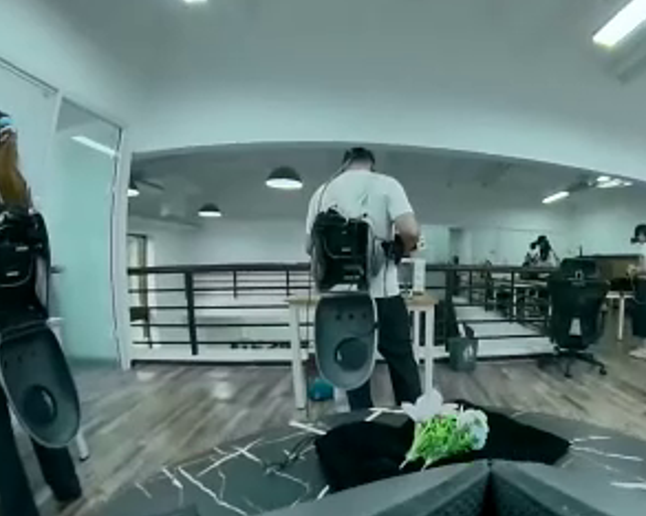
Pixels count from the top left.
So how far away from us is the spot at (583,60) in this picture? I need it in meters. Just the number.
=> 2.686
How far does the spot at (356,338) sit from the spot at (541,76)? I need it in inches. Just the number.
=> 130.4
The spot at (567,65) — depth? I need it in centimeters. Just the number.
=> 272.5
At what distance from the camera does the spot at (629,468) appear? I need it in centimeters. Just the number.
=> 24.2
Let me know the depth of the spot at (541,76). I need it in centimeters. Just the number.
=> 279.4
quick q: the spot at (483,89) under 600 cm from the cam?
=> Yes.
